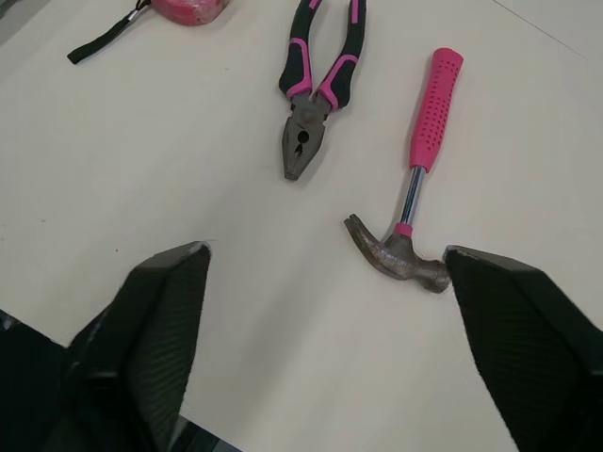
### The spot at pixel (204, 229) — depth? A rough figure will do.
about 22 cm

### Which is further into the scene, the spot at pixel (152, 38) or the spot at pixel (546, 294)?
the spot at pixel (152, 38)

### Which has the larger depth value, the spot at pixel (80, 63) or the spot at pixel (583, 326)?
the spot at pixel (80, 63)

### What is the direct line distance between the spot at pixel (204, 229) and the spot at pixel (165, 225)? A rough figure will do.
about 2 cm

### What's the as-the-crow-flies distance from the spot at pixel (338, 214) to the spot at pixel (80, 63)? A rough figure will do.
about 19 cm

